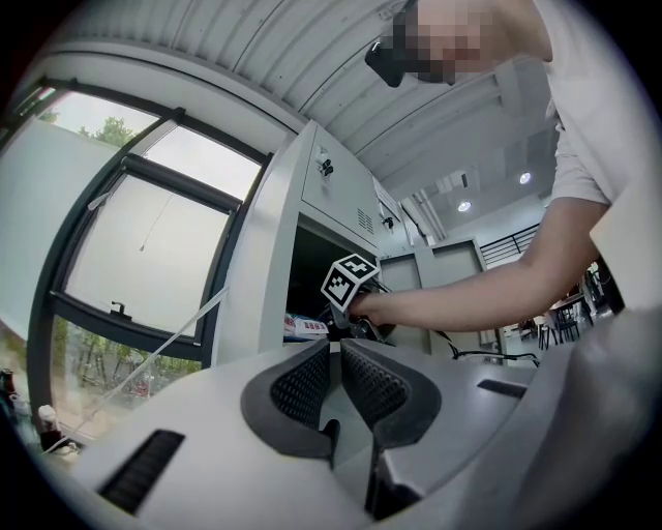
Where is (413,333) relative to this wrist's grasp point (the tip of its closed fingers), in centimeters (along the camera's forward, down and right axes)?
(19.1, 9.8, 16.8)

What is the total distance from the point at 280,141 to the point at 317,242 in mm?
1302

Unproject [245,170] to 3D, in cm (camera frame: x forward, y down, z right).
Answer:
(103.6, -74.7, -68.2)

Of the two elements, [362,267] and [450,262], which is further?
[450,262]

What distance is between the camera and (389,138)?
1.31 metres

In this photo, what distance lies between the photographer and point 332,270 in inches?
11.08

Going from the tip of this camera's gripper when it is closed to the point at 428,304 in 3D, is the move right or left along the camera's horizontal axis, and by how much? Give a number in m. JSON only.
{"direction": "right", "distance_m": 0.140}

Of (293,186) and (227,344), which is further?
(227,344)

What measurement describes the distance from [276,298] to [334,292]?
11.9 cm

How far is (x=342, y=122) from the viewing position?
1.19 metres

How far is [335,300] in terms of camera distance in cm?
27.9

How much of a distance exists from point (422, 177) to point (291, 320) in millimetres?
1962

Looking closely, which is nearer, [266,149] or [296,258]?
[296,258]

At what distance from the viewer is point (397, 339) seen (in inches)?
12.41

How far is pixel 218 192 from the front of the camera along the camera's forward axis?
0.79 metres

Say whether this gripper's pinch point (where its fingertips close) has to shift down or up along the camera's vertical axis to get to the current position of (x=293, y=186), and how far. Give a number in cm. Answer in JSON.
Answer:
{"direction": "up", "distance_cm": 19.9}

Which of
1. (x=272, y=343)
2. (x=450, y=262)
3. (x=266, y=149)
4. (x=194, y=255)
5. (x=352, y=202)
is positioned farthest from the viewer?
(x=266, y=149)

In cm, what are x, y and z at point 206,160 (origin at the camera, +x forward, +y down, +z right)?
(81.0, -73.8, -89.3)

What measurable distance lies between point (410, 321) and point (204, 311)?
0.57 m

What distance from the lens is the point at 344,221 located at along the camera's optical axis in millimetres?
355

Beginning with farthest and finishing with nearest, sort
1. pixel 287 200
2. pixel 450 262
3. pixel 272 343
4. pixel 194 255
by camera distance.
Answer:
pixel 194 255, pixel 450 262, pixel 287 200, pixel 272 343

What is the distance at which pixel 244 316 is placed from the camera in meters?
0.23

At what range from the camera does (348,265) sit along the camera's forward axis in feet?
0.92

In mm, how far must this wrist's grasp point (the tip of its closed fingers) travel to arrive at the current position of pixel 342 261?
188

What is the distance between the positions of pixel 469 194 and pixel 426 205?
1476 millimetres

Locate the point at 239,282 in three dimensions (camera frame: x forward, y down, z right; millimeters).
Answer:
(347, 43, -225)

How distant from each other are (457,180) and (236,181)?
5.31 meters
